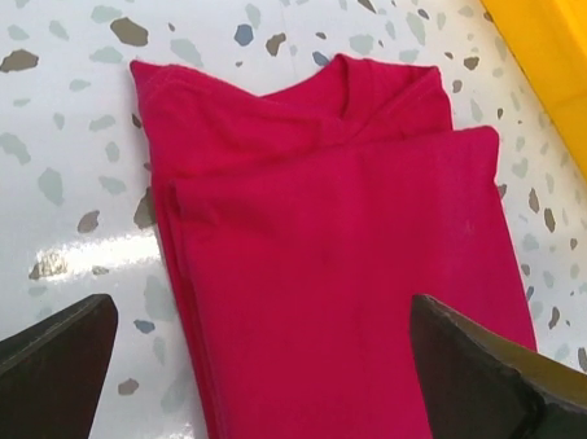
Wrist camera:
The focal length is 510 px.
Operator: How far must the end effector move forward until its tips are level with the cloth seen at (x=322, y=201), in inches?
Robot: Approx. 5.2 inches.
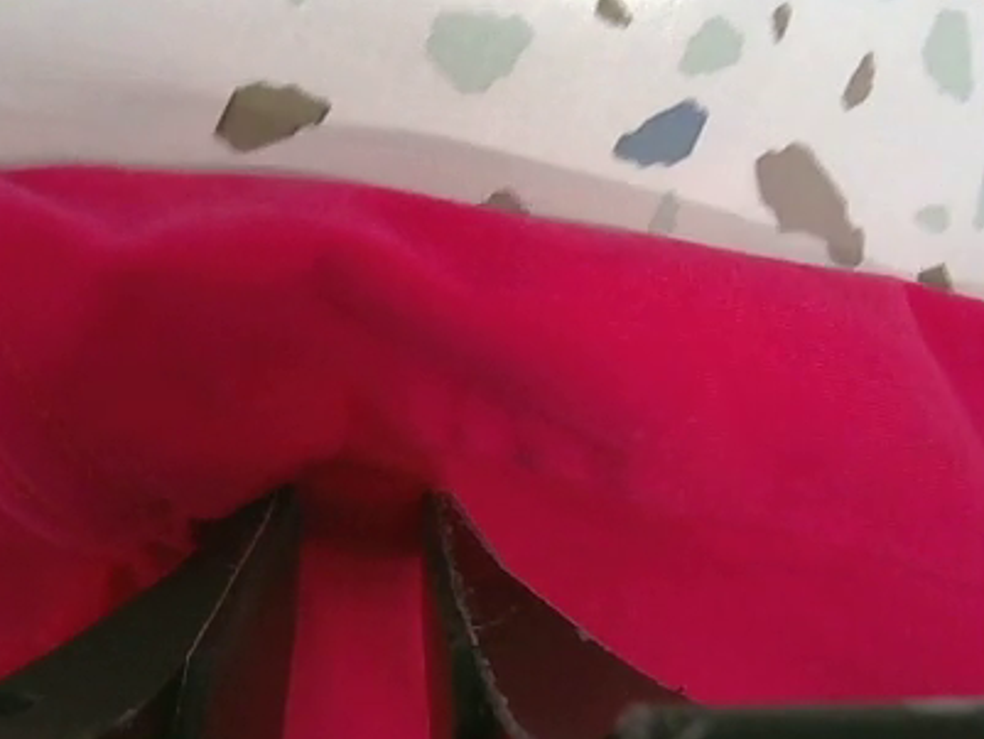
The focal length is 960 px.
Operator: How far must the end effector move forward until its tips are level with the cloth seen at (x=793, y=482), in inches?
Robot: Approx. 0.3 inches.
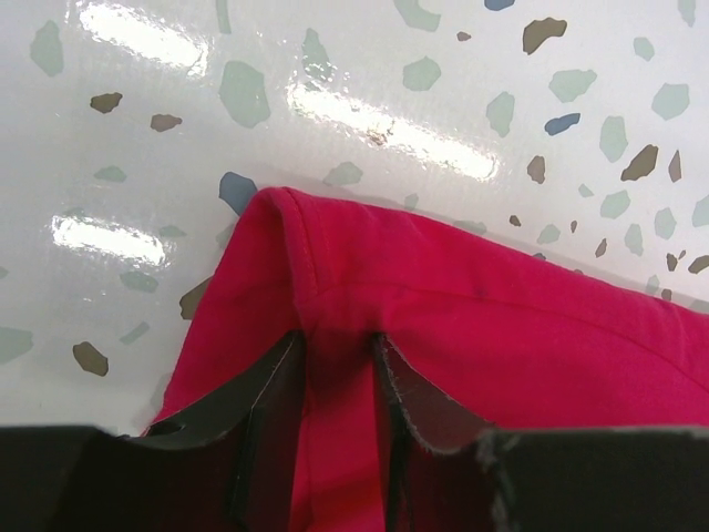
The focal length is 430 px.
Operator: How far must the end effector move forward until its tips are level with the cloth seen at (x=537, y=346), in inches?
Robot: Approx. 0.5 inches.
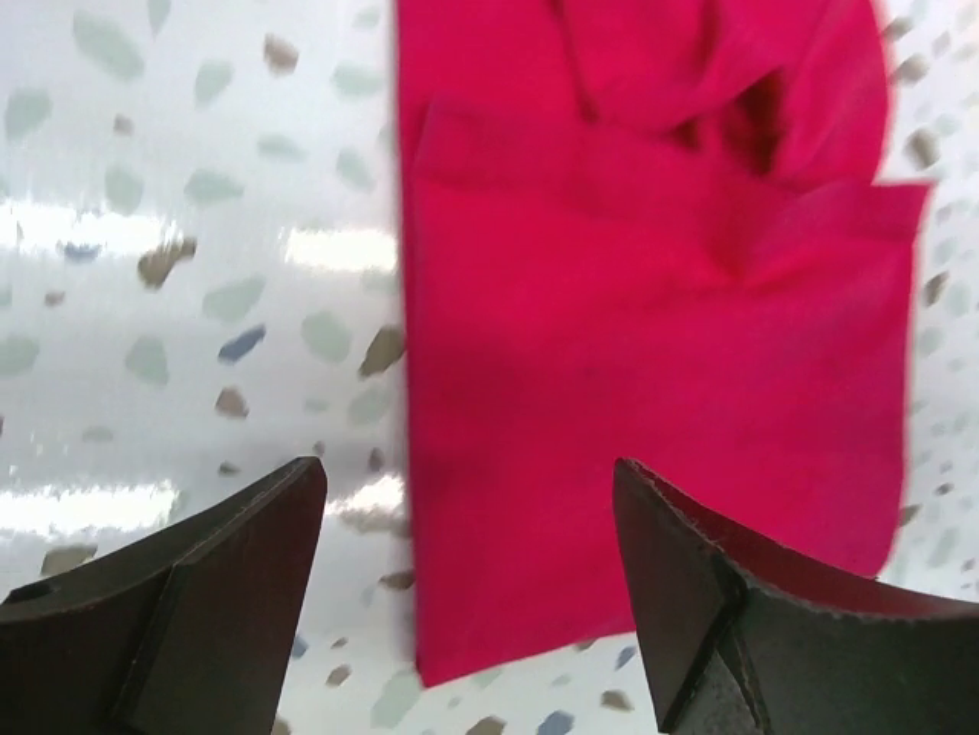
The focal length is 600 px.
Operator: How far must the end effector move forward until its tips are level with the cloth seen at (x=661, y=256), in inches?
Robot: Approx. 4.2 inches.
